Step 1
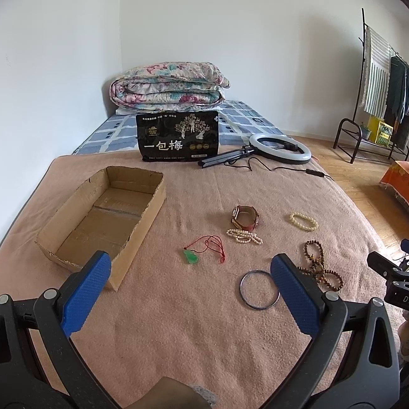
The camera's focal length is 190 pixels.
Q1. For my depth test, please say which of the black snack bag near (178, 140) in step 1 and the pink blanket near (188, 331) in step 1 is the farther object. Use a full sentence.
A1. In terms of distance to the camera, between the black snack bag near (178, 140) in step 1 and the pink blanket near (188, 331) in step 1 the larger belongs to the black snack bag.

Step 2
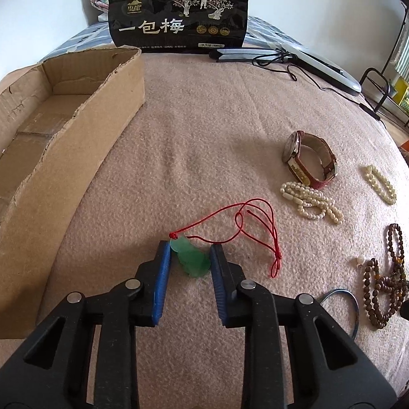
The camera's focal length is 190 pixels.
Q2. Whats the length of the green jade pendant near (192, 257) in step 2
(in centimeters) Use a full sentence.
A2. The longest measurement of the green jade pendant near (192, 257) in step 2 is around 2.9cm.

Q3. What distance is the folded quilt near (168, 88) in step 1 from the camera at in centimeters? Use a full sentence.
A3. The folded quilt near (168, 88) in step 1 appears at a camera distance of 104.5cm.

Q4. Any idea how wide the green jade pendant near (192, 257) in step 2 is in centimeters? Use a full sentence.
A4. The physical width of the green jade pendant near (192, 257) in step 2 comes out to 1.5cm.

